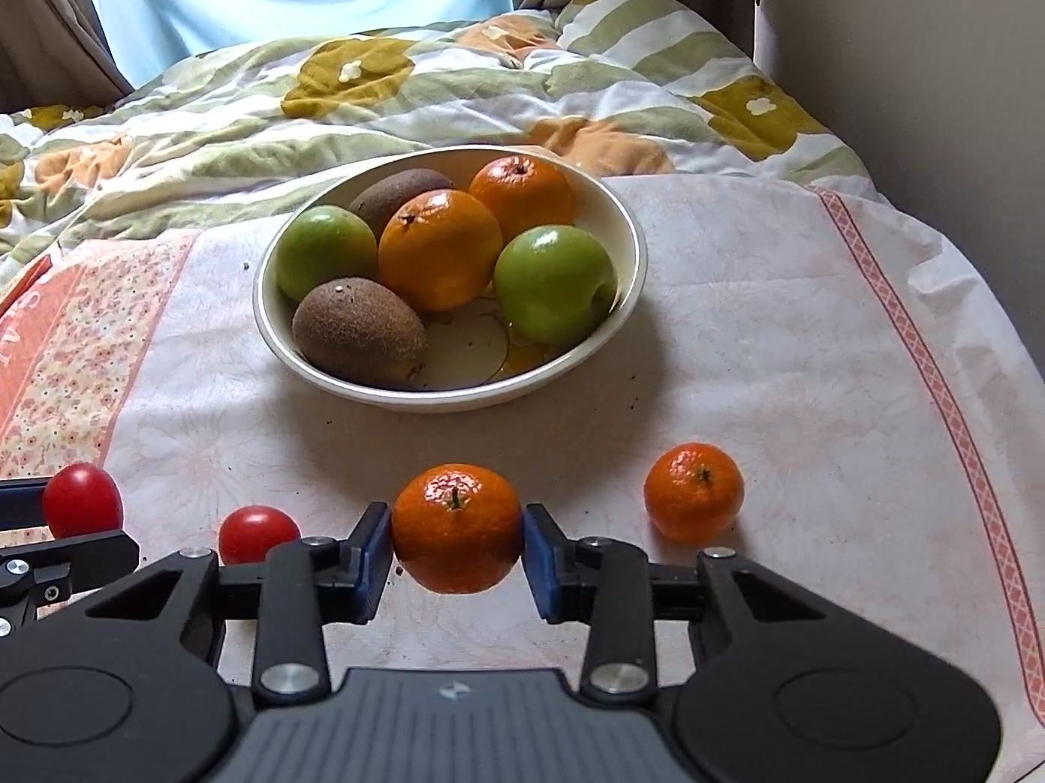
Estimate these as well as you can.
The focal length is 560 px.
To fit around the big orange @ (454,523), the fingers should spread 3 cm.
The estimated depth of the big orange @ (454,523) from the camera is 12 cm.
